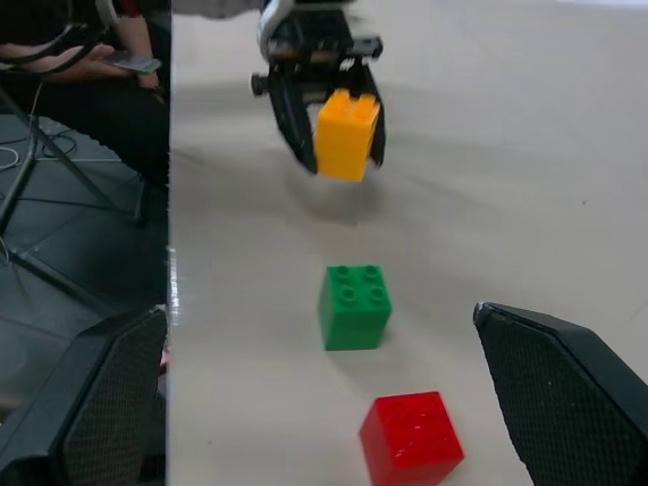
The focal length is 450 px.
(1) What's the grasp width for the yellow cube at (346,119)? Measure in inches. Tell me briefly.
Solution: It measures about 1.3 inches.
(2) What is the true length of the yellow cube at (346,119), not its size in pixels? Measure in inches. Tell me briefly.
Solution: It's 1.9 inches long.
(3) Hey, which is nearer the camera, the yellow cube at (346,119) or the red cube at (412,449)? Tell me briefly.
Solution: I'd say the red cube.
